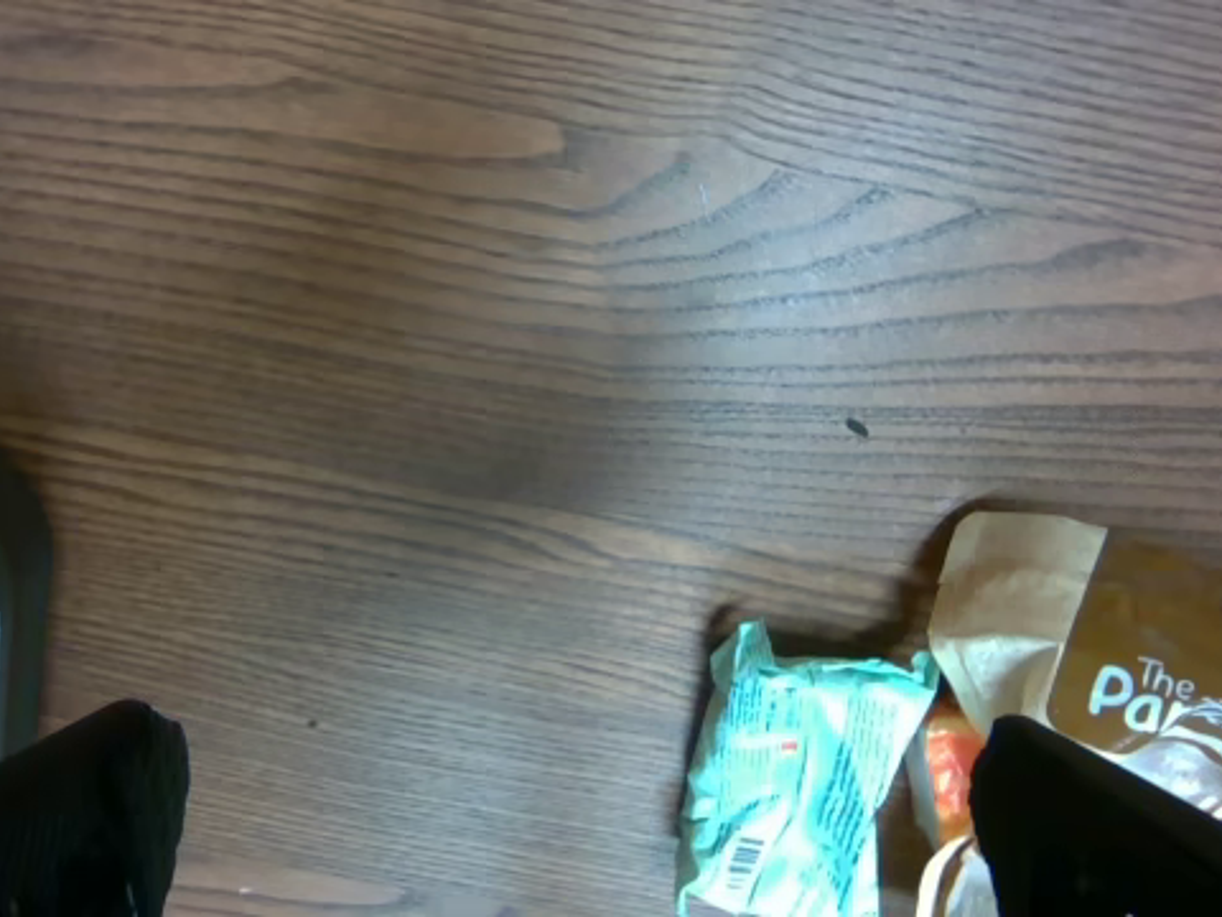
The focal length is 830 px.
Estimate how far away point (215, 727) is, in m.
0.304
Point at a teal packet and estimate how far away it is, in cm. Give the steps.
Location: (813, 722)
Edges: (693, 764), (883, 798)
Size in pixels = sqrt((883 - 693)^2 + (798 - 764)^2) = 193 px
Actual size ≈ 6.3 cm
Distance = focal length * actual size / size in pixels = 830 * 6.3 / 193 = 27.1 cm
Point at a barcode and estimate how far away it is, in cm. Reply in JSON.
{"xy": [747, 857], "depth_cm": 28.6}
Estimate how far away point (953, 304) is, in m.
0.265
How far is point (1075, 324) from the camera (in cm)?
26.6
